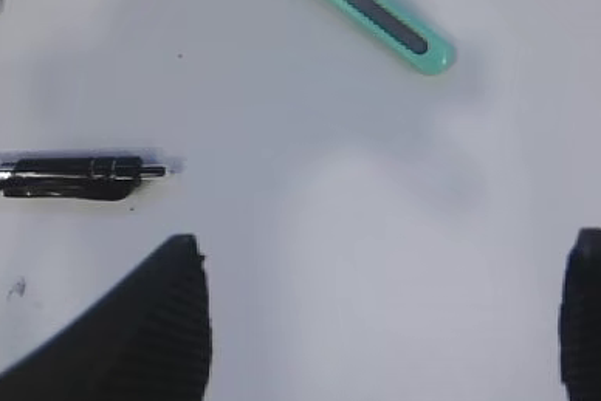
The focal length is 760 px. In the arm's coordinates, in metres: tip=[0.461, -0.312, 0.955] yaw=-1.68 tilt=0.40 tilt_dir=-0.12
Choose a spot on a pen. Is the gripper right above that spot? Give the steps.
Pen: pixel (98, 178)
Where the gripper would land: (370, 149)
Gap right in the image ≈ -0.098 m
Gap up in the image ≈ -0.008 m
Image right, in the arm's axes = (cos(yaw), sin(yaw)) = (cos(-1.68), sin(-1.68)) = (-0.109, -0.994)
Image up, in the arm's axes = (-sin(yaw), cos(yaw)) = (0.994, -0.109)
Move = gap right · image right + gap up · image up = -0.098 · (-0.109, -0.994) + (-0.008) · (0.994, -0.109) = (0.003, 0.098) m
New position = tip + move = (0.461, -0.312) + (0.003, 0.098) = (0.464, -0.214) m
Distance to move = √(0.003² + 0.098²) = 0.098 m
Lined up (within 0.02 m)? 0.098 ≥ 0.02, so no
